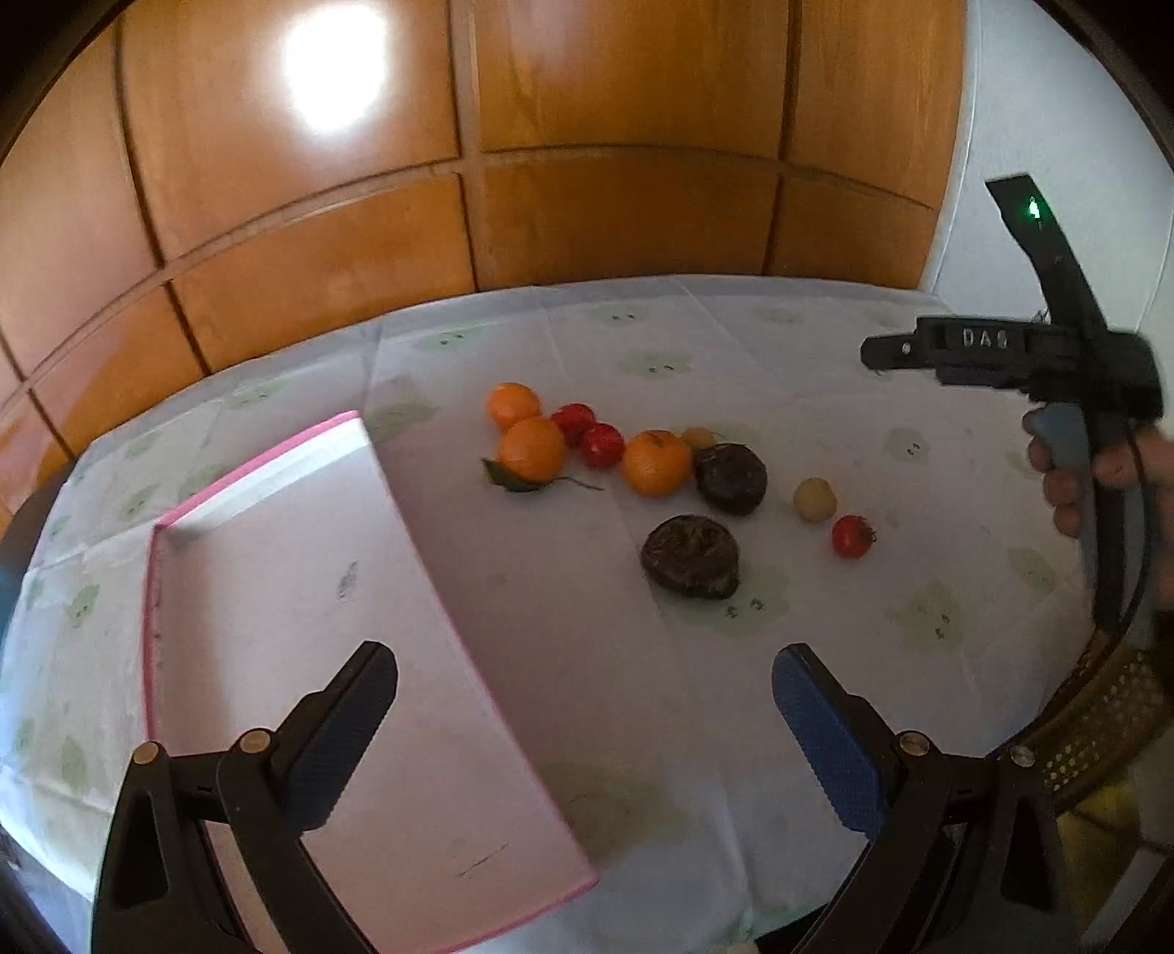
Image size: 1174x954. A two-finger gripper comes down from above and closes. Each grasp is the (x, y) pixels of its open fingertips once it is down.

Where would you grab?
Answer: [[602, 555], [770, 576]]

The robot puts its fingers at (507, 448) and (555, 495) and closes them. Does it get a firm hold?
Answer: Yes

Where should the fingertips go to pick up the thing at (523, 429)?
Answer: [[473, 459], [586, 481]]

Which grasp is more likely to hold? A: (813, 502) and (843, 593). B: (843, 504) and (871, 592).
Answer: B

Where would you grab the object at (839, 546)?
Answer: [[796, 531], [893, 550]]

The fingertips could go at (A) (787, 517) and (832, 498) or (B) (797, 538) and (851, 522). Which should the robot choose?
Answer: A

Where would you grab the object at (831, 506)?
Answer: [[775, 513], [842, 500]]

